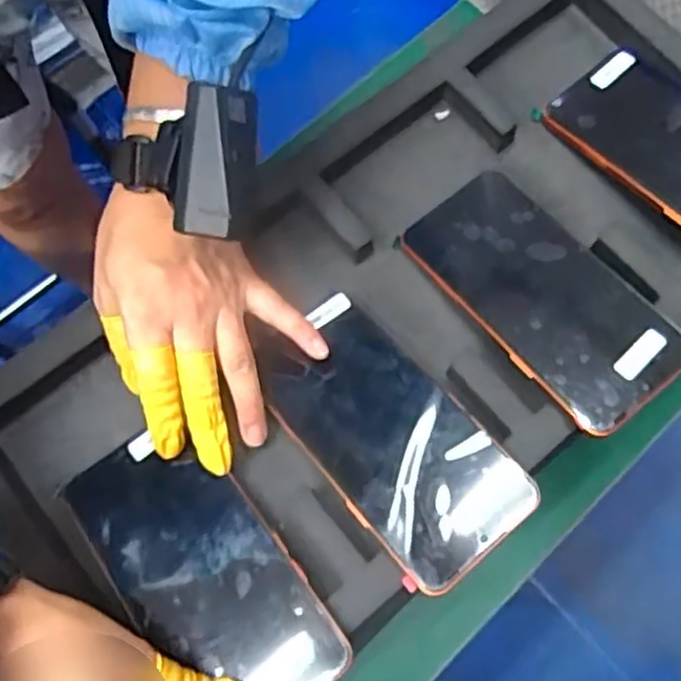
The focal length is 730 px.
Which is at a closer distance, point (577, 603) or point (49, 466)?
point (49, 466)

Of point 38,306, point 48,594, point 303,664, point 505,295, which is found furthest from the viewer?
point 38,306

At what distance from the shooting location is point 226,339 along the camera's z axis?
1.242 feet

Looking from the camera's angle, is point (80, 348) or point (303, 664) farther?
point (80, 348)

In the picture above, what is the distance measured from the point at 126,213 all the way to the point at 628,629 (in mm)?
890

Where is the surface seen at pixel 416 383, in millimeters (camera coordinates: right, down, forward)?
(41, 23, 389)

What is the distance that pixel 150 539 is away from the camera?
1.230ft

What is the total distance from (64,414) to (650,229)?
1.149 ft

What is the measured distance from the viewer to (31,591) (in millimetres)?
300

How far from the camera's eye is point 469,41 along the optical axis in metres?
0.446

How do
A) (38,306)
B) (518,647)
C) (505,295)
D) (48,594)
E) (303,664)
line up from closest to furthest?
(48,594)
(303,664)
(505,295)
(518,647)
(38,306)

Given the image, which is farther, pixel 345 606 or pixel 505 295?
pixel 505 295

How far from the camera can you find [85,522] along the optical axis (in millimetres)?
382

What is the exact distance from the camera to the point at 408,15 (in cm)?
130.4

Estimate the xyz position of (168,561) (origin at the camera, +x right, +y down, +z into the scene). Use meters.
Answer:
(-0.085, 0.109, 0.369)

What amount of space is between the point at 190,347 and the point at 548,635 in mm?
799

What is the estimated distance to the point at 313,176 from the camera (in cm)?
42.6

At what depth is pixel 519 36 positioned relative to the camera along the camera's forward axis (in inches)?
18.33

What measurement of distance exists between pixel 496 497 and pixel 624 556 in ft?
2.419

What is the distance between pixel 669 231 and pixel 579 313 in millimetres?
88

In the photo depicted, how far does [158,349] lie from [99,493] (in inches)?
3.42

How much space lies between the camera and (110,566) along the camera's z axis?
37.3 centimetres

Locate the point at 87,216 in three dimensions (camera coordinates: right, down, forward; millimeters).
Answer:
(-302, -149, 895)
